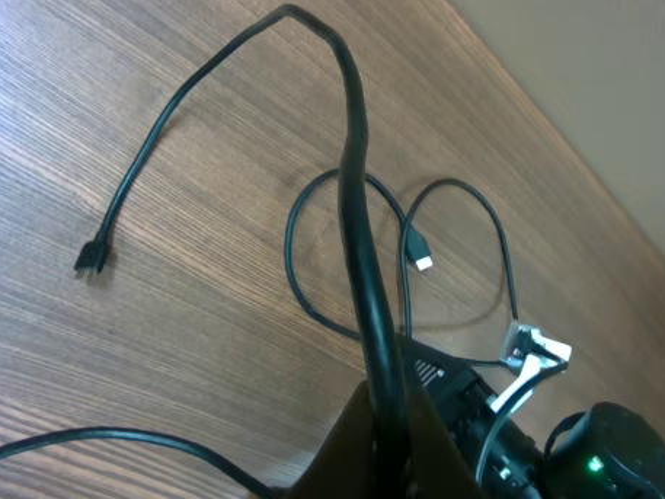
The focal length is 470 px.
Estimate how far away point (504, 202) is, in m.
0.547
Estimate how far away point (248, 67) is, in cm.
38.2
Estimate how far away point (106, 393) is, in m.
0.316
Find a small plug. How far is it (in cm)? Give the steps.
Location: (95, 252)
Edges: (83, 275), (101, 240)
Span in pixels = sqrt((101 - 83)**2 + (275 - 240)**2) = 39 px
Real span ~ 2.6 cm
Distance from the camera = focal length * real span / span in pixels = 470 * 2.6 / 39 = 31.3 cm
